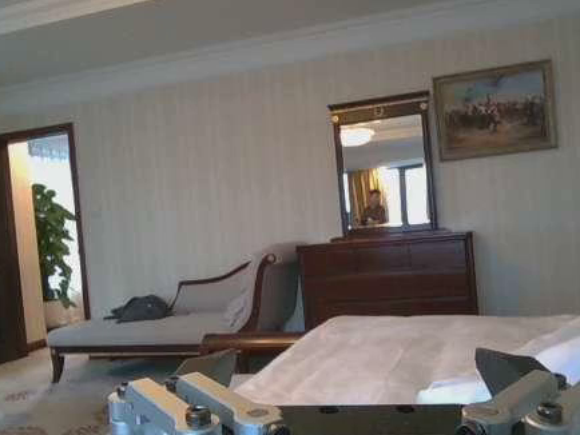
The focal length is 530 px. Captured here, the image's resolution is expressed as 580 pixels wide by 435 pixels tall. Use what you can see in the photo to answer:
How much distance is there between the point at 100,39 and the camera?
3.794m

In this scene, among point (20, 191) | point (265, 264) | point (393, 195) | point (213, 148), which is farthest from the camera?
point (20, 191)

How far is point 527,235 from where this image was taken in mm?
3408

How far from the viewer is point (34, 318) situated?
4923mm

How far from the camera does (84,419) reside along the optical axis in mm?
2893

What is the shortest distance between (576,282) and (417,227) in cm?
109.3

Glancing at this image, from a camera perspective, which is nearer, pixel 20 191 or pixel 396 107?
pixel 396 107

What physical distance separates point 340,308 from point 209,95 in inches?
76.54

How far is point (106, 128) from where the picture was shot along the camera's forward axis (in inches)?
173.76

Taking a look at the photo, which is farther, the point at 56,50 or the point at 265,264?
the point at 56,50

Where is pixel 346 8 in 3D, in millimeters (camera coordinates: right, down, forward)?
(378, -1384, 3531)

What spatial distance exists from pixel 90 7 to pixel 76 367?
258.3 centimetres

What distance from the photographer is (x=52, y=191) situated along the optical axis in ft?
16.297

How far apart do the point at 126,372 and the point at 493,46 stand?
3.381 m

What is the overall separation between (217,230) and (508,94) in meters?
2.303

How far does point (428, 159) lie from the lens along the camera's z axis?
3.586 metres

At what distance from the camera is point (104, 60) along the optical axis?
13.861 ft

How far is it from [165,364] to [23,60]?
2479mm

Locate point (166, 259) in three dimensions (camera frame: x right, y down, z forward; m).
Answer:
(-0.972, 0.335, 4.241)

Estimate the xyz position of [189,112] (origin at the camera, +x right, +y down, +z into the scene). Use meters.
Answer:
(-0.774, -0.808, 4.179)

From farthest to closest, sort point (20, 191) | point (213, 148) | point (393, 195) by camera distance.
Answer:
point (20, 191) → point (213, 148) → point (393, 195)

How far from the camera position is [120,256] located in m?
4.364

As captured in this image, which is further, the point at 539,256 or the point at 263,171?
the point at 263,171
